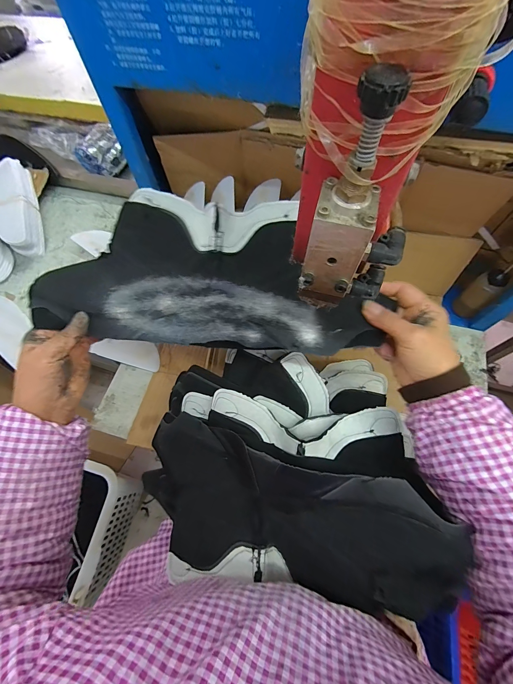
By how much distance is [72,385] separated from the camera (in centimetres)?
32.2

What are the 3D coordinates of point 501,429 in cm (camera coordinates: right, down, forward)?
(21.4, 7.7, 24.9)

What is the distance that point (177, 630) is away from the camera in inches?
8.56

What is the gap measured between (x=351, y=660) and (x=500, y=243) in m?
0.605

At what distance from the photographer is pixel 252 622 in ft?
0.741

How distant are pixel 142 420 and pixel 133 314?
245 millimetres

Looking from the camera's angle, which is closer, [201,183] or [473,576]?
[473,576]

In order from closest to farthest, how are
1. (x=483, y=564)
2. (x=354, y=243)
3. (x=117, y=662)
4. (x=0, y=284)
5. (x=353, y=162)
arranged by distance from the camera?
(x=353, y=162) < (x=354, y=243) < (x=117, y=662) < (x=483, y=564) < (x=0, y=284)

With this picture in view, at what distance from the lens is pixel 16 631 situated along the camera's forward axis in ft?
0.678

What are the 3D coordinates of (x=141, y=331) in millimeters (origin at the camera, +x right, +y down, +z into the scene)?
(-132, -12, 327)

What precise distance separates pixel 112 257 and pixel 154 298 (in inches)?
2.87

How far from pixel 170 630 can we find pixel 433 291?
62.2cm

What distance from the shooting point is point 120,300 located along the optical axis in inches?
12.77

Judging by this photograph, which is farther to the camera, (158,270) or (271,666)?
(158,270)

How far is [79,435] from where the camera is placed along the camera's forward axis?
1.038ft

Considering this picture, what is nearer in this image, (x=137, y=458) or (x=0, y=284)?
(x=0, y=284)

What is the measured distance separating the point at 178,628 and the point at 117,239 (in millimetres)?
382

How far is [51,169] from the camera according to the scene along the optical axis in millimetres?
653

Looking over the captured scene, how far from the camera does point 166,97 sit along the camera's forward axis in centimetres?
41.7

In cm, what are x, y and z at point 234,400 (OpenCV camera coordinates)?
(-2.8, 7.5, 36.5)

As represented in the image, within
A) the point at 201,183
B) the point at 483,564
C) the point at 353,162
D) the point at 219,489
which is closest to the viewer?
the point at 353,162

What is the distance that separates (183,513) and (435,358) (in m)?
0.351

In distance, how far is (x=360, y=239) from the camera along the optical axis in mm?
161
